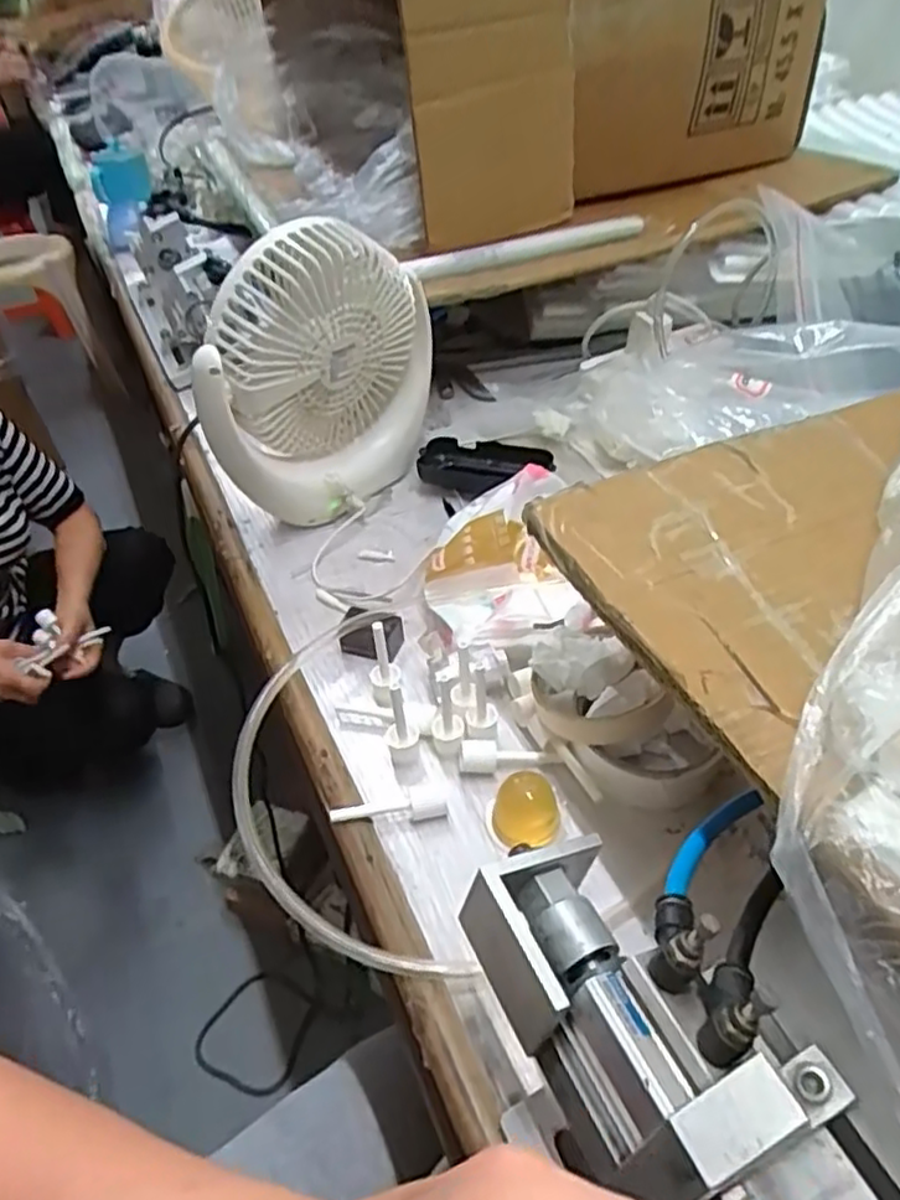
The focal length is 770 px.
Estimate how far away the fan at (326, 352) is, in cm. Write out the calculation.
Endpoints: (311, 216), (311, 527)
Actual size ≈ 24.0 cm
Size in the image = 527 − 216 = 311 px
Distance from the camera = focal length × actual size / size in the image = 770 × 24.0 / 311 = 59.4 cm
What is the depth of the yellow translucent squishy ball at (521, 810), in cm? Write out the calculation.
Endpoints: (526, 769), (526, 848)
Actual size ≈ 4.2 cm
Size in the image = 848 − 769 = 79 px
Distance from the camera = focal length × actual size / size in the image = 770 × 4.2 / 79 = 40.9 cm
